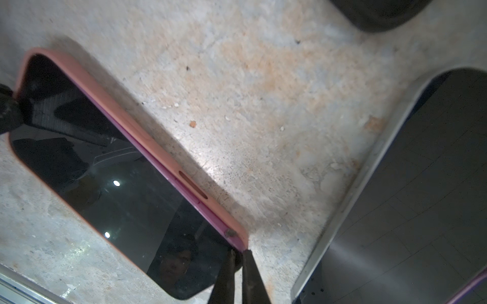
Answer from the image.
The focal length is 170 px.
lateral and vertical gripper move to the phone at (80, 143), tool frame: Left 8 cm, then up 6 cm.
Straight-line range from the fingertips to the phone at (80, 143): 10 cm.
